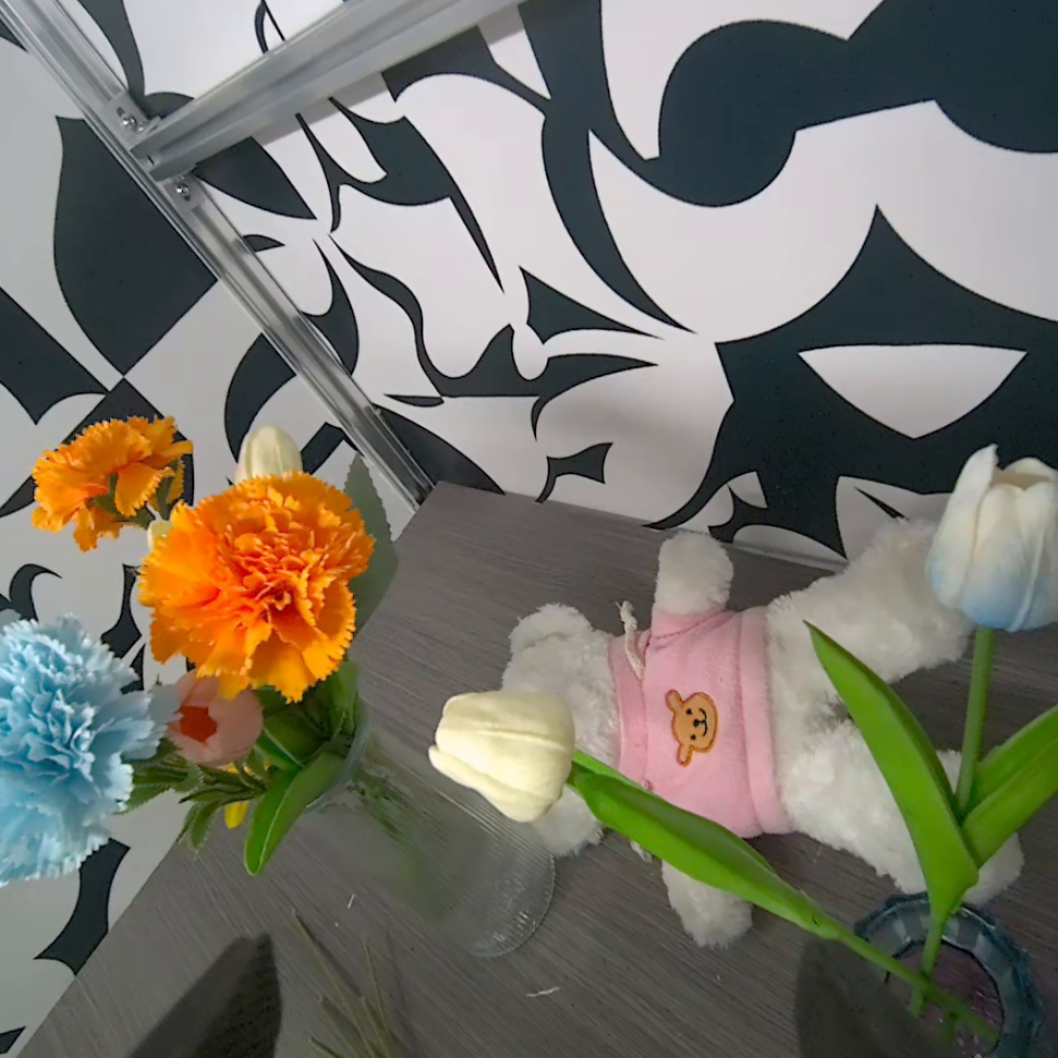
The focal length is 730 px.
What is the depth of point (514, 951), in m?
0.478
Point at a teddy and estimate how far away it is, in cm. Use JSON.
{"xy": [703, 702], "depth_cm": 41.6}
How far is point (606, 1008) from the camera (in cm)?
43.1
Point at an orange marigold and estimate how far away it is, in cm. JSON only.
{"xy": [259, 557], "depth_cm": 23.9}
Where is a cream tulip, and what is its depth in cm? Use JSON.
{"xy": [507, 733], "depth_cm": 21.5}
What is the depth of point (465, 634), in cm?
68.2
